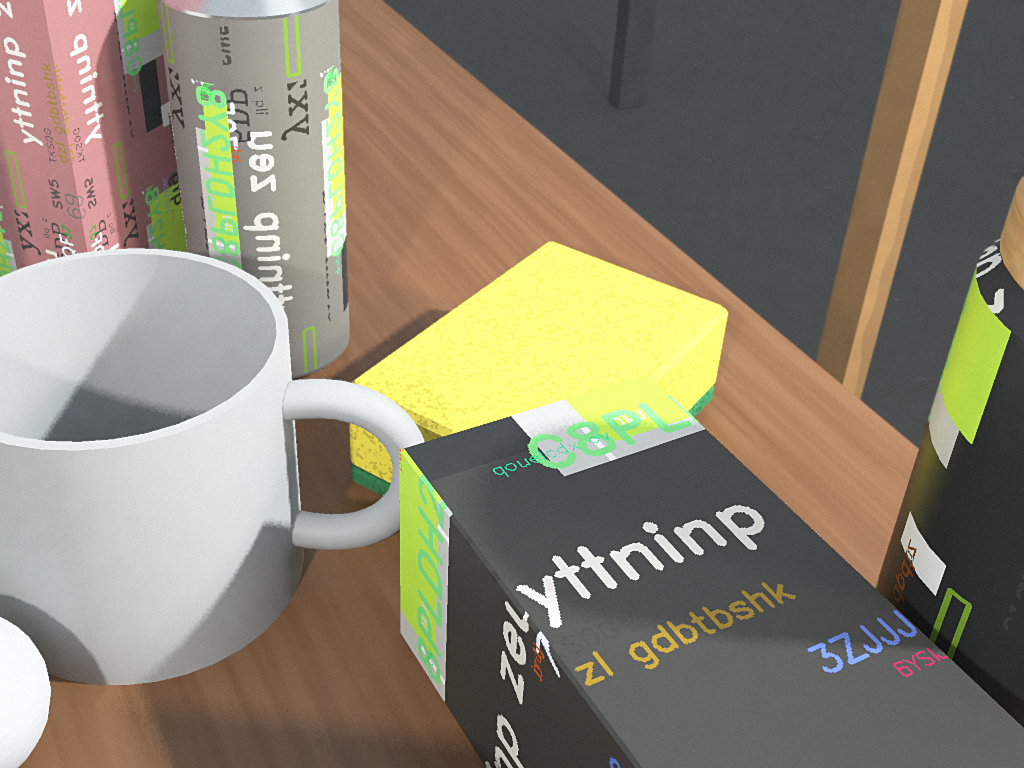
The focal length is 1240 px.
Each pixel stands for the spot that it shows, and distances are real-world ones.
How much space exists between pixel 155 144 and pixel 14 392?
0.331 ft

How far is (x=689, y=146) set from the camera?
278.7 cm

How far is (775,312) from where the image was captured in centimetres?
224.1

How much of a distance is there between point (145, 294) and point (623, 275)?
0.525 ft

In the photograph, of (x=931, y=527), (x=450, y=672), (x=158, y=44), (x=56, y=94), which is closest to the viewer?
(x=931, y=527)

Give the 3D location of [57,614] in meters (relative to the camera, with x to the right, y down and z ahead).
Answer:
(-0.112, 0.057, 0.304)

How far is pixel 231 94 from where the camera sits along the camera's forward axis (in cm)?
35.9

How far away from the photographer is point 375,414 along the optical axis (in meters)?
0.31

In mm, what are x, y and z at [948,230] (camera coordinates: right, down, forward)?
(892, -314, 2526)

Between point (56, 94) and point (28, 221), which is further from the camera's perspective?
point (28, 221)

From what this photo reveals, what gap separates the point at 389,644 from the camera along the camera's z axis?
1.095 ft

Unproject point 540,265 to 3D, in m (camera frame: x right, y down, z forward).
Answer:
(0.010, -0.041, 0.425)

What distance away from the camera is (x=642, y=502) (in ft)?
0.94

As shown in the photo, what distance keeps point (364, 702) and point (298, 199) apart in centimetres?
15.7

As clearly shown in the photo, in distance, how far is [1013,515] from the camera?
0.25 meters

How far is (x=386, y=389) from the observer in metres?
0.36

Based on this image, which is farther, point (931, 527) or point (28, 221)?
point (28, 221)

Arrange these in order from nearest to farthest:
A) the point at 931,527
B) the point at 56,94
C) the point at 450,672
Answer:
the point at 931,527, the point at 450,672, the point at 56,94

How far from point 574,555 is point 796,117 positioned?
2.84 metres

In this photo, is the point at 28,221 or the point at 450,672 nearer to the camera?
the point at 450,672

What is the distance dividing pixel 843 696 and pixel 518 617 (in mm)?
67

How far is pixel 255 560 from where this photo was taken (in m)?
0.32

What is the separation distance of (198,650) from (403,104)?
36.5cm
